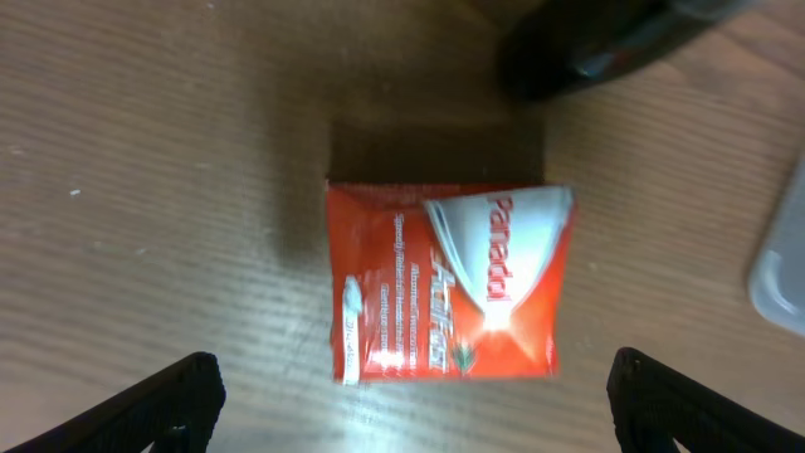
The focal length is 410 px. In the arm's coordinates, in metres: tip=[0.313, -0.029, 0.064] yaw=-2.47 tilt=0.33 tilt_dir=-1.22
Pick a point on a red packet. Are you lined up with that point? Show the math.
Red packet: at (448, 252)
Going straight down, the gripper lands at: (389, 309)
Error right in the picture ≈ 0.018 m
Error up in the picture ≈ 0.020 m
Picture right, in the arm's axes = (cos(yaw), sin(yaw)) = (cos(-2.47), sin(-2.47)) = (-0.783, -0.622)
Picture up, in the arm's axes = (-sin(yaw), cos(yaw)) = (0.622, -0.783)
Move = error right × picture right + error up × picture up = 0.018 × (-0.783, -0.622) + 0.020 × (0.622, -0.783) = (-0.002, -0.027) m
Target = tip + move = (0.313, -0.029) + (-0.002, -0.027) = (0.311, -0.056) m
Length of the move = √((-0.002)² + (-0.027)²) = 0.027 m
Lined up (within 0.02 m)? 0.027 ≥ 0.02, so no
